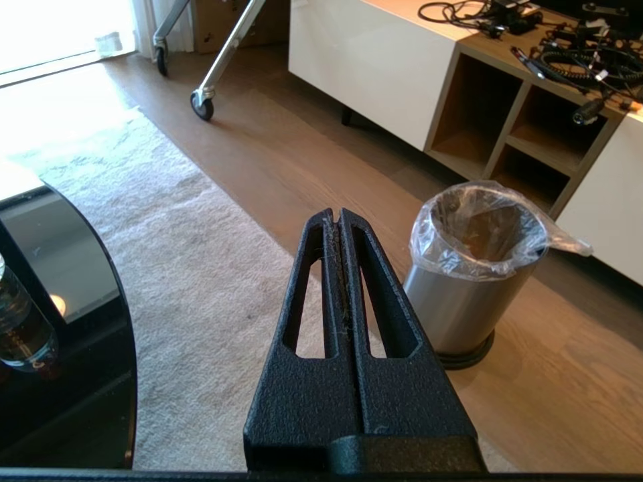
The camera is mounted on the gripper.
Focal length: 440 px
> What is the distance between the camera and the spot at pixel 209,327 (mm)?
921 millimeters
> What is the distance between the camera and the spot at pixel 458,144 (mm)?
1240 millimeters
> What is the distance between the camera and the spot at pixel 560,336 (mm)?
988 millimeters
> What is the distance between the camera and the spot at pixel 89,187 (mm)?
1198 millimeters
